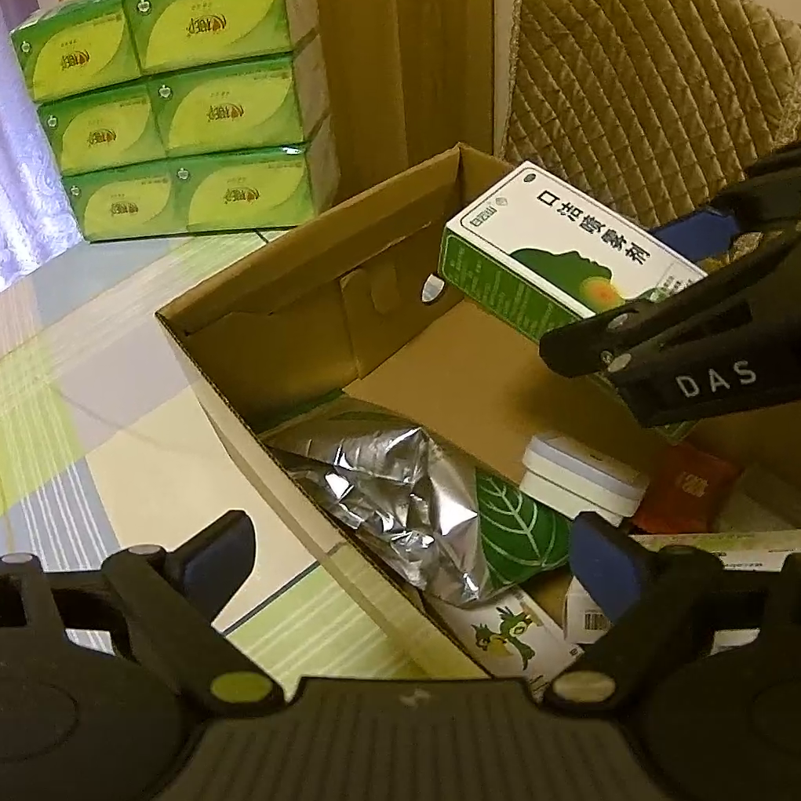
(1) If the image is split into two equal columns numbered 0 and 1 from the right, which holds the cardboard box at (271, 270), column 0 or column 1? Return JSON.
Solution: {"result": "column 1"}
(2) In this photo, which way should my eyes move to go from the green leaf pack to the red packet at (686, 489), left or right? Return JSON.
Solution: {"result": "right"}
